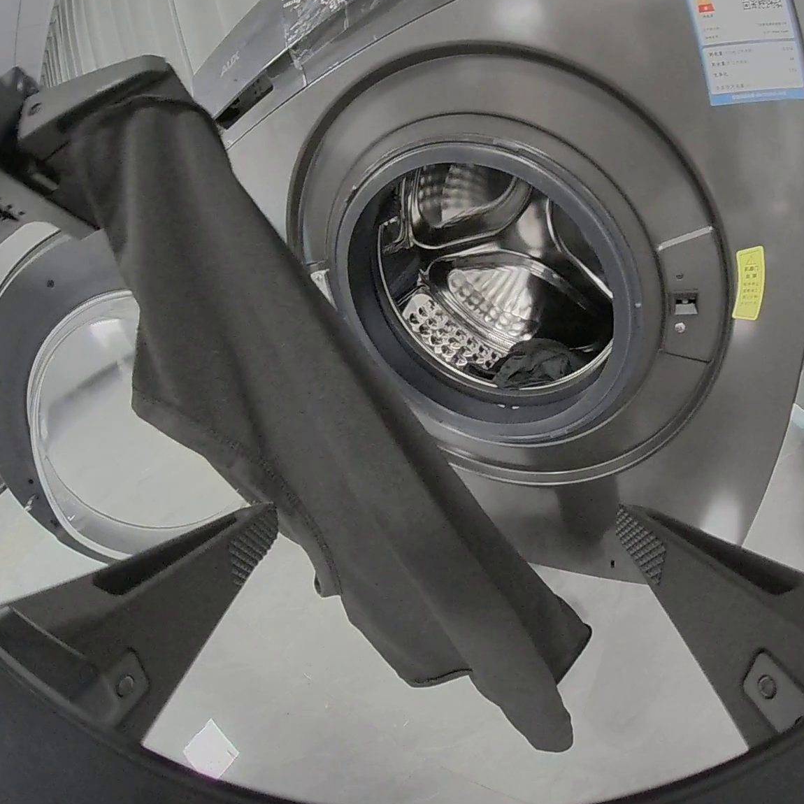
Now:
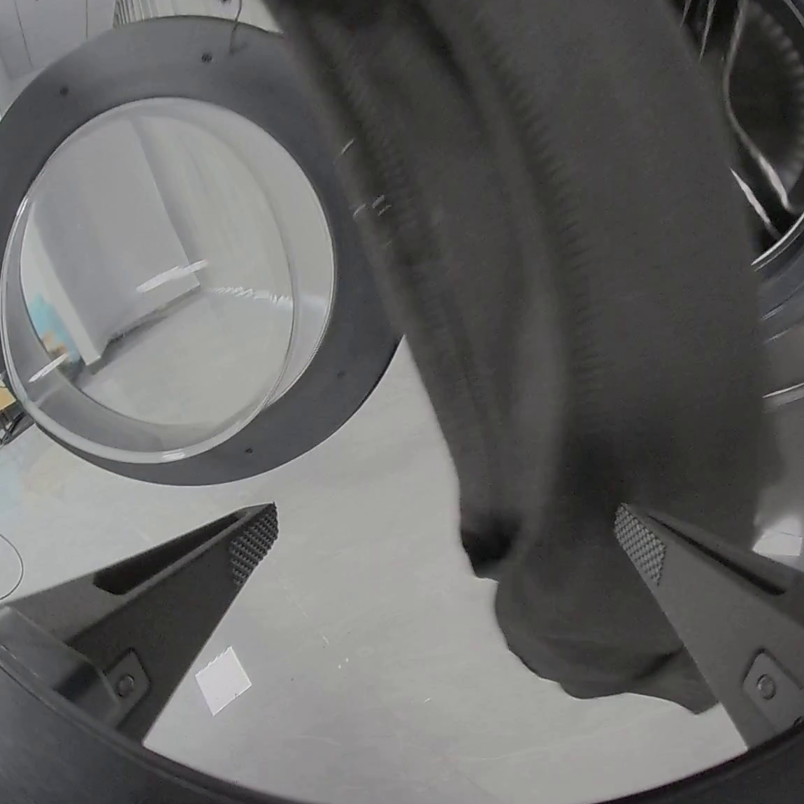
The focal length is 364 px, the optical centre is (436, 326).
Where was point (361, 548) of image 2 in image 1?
[326, 600]
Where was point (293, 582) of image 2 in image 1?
[274, 636]
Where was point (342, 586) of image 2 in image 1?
[315, 632]
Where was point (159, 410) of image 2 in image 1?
[158, 516]
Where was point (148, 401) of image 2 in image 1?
[149, 511]
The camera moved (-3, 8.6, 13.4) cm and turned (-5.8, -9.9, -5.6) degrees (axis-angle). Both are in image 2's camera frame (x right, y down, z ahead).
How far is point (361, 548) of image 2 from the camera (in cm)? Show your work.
Match in image 1: (326, 600)
Lens distortion: too large to triangulate
Depth by eye ~ 49.8 cm
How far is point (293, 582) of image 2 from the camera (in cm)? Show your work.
Match in image 1: (274, 636)
Lens distortion: too large to triangulate
Depth by eye ~ 46.3 cm
